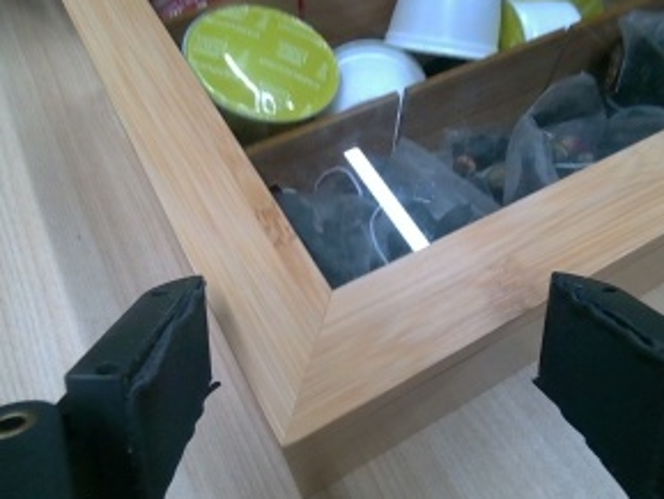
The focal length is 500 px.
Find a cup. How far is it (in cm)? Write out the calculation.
Location: (442, 24)
Opposite edges: (389, 26), (497, 26)
Apparent span = 497 - 389 = 108 px
Actual span ≈ 4.2 cm
Depth = focal length · actual span / apparent span = 500 · 4.2 / 108 = 19.4 cm
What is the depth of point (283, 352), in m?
0.11
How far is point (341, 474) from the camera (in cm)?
16.2
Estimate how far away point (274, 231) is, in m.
0.12
